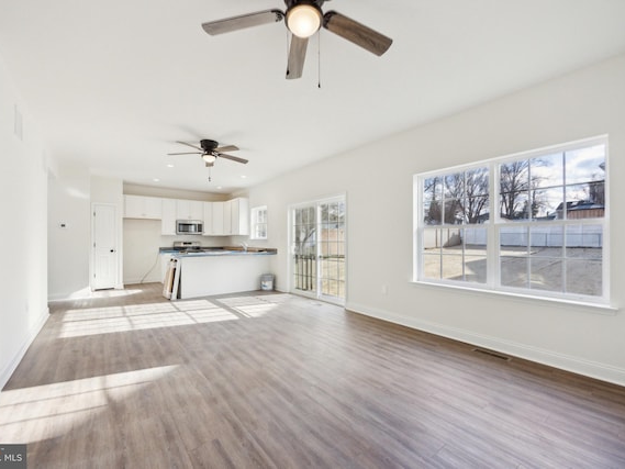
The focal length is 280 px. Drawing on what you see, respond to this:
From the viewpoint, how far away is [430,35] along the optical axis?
2.16 metres

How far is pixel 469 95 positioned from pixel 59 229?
23.3ft

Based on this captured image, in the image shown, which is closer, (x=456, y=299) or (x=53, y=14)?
(x=53, y=14)

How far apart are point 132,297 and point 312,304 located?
385 cm

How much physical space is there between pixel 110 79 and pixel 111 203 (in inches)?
191

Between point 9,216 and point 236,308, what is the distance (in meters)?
3.23

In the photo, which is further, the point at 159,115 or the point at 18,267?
the point at 159,115

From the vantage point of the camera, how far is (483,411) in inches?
80.4

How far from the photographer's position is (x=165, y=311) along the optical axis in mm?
4750

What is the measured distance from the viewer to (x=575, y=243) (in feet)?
9.05

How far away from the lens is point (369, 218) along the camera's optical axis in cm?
450

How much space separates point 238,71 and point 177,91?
0.77 metres

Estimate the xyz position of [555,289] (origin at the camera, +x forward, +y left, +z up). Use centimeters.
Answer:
(287, -236, -54)

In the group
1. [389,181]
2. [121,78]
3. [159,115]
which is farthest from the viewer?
[389,181]

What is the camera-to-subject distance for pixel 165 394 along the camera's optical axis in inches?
85.6

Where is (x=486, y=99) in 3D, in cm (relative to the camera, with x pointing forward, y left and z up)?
(313, -185, 145)

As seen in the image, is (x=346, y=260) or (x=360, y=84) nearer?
(x=360, y=84)

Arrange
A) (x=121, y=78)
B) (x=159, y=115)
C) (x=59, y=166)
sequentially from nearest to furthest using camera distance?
(x=121, y=78) < (x=159, y=115) < (x=59, y=166)

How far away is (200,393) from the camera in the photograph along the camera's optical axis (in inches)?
86.4

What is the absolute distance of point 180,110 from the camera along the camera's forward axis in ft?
10.7

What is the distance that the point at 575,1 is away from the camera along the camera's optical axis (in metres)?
1.90

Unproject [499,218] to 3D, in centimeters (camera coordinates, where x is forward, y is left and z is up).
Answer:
(323, -206, 18)

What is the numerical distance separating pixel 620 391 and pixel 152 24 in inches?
176
